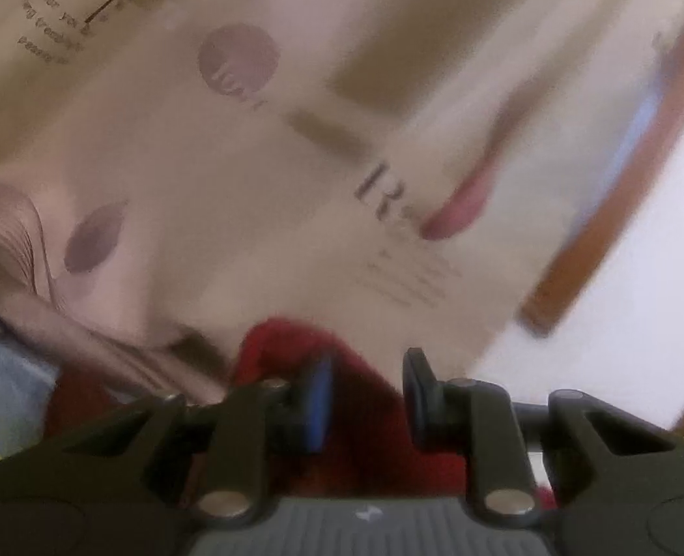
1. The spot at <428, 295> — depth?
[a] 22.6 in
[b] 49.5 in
[a]
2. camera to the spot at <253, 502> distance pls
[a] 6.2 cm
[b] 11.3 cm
[a]
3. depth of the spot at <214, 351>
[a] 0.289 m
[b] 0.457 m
[b]
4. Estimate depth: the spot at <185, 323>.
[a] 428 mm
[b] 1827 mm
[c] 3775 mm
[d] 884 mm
[a]
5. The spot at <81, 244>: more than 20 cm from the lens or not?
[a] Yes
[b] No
[a]
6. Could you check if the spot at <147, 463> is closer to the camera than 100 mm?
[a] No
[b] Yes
[b]
